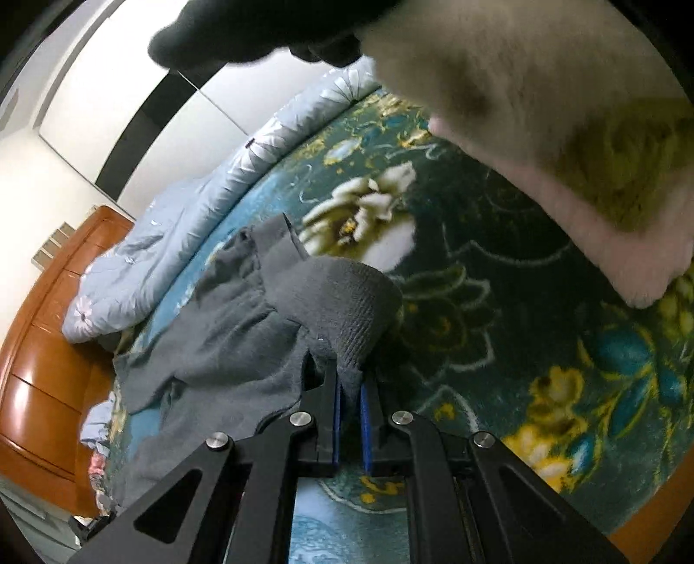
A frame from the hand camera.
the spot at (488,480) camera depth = 48 millimeters
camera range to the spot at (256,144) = 524 millimeters
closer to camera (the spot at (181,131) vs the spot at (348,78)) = The spot at (348,78)
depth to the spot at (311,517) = 118 millimeters
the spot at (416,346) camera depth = 136 millimeters
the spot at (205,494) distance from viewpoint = 44 millimeters
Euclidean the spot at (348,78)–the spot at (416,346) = 598 millimeters
